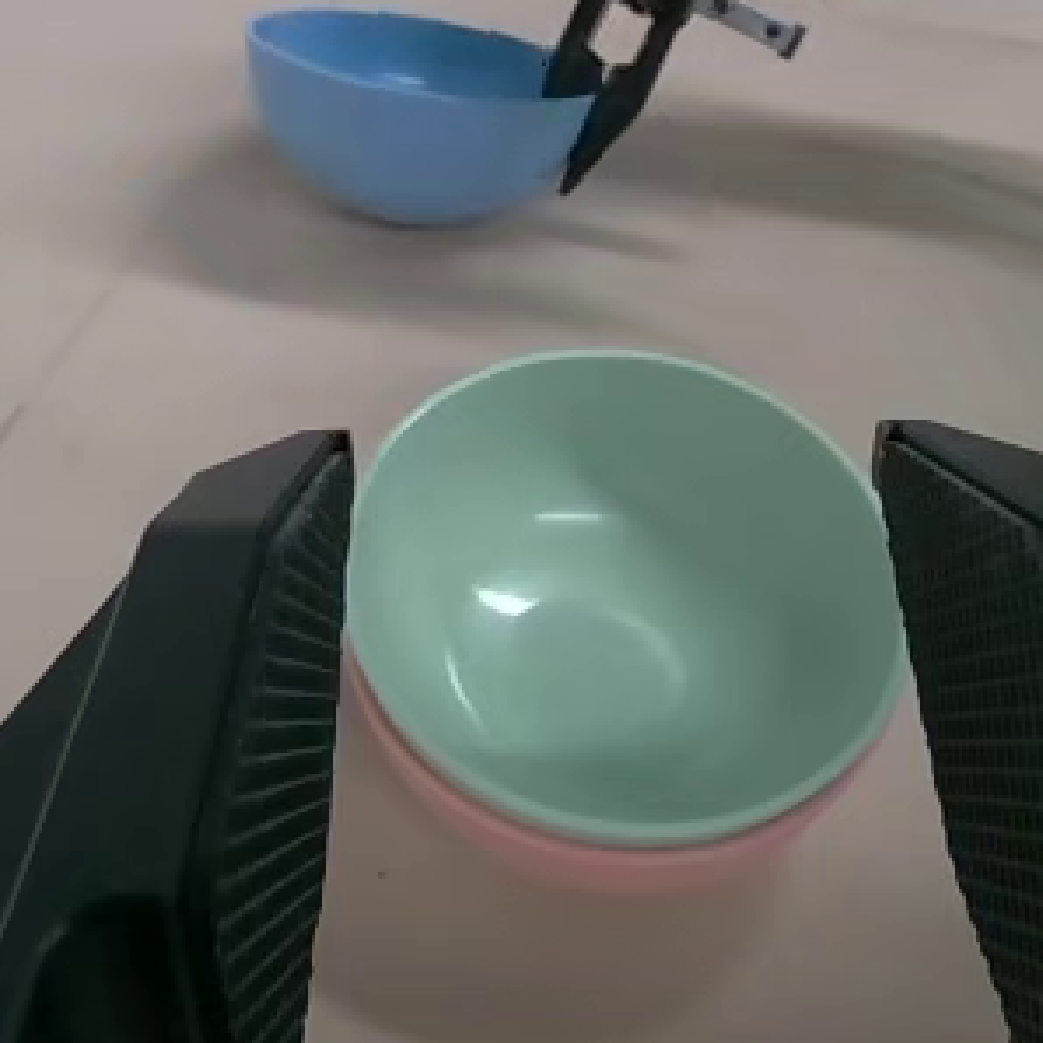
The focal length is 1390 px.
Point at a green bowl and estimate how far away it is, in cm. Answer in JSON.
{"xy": [624, 617], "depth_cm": 38.2}
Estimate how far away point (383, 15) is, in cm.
52.8
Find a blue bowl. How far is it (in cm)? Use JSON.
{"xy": [355, 99], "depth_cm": 46.5}
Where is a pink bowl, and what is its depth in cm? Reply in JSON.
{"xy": [572, 862], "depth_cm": 28.5}
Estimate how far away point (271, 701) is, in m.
0.070
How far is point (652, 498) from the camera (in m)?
0.376
